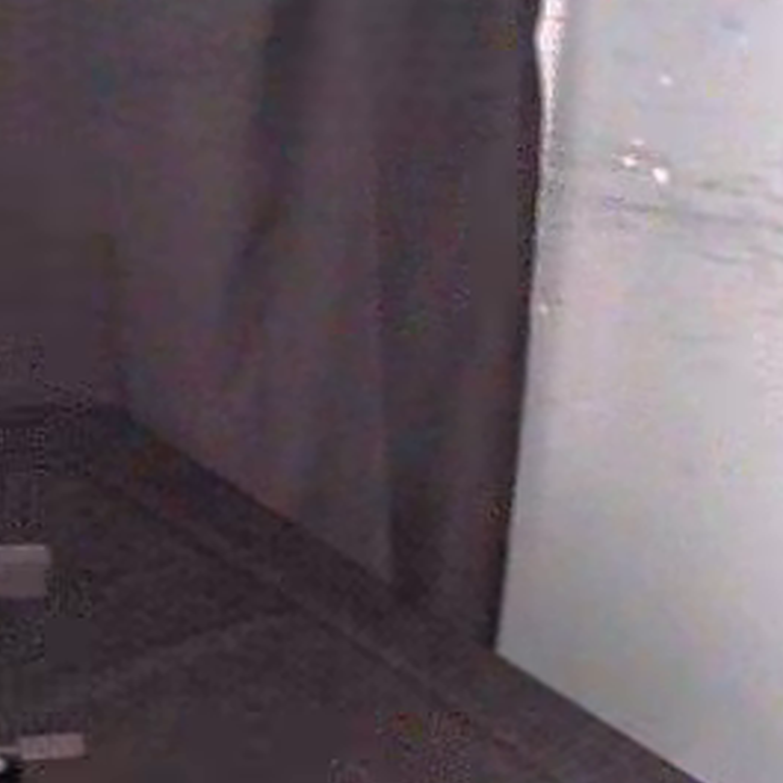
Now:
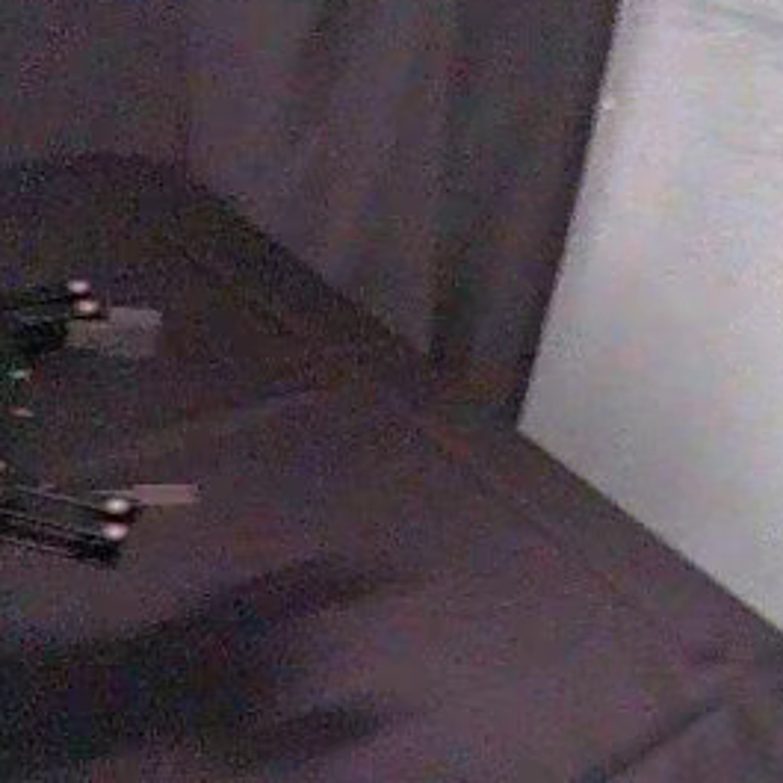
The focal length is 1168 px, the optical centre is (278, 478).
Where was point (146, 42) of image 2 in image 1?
[72, 291]
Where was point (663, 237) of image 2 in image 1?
[614, 433]
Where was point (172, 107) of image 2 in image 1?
[105, 352]
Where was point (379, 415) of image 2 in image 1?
[324, 640]
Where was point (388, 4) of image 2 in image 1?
[309, 234]
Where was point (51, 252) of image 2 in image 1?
out of view
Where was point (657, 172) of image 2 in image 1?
[598, 370]
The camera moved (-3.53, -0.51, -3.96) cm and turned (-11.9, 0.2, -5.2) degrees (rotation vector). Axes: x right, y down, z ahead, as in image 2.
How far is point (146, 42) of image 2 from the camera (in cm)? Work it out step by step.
Same point in image 1: (72, 291)
Lens distortion: small
Without the rotation = (72, 291) rotated by (11.9, -0.2, 5.2) degrees = (86, 10)
Parallax in x = 86 - 146 = -60 px
Pixels from centre = 86 - 278 = -192 px
Depth = (focal length * move right - pixels from centre * move ahead) / parallax = (1168 * (-3.53) - (-192) * (-3.96)) / (-60) = (-4123.04 - 760.32) / (-60) = -4883.36 / (-60) = 81.4 cm
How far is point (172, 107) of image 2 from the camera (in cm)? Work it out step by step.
Same point in image 1: (105, 352)
Lens distortion: small
Without the rotation = (105, 352) rotated by (11.9, -0.2, 5.2) degrees = (117, 81)
Parallax in x = 117 - 172 = -55 px
Pixels from centre = 117 - 278 = -161 px
Depth = (focal length * move right - pixels from centre * move ahead) / parallax = (1168 * (-3.53) - (-161) * (-3.96)) / (-55) = (-4123.04 - 637.56) / (-55) = -4760.6 / (-55) = 86.6 cm
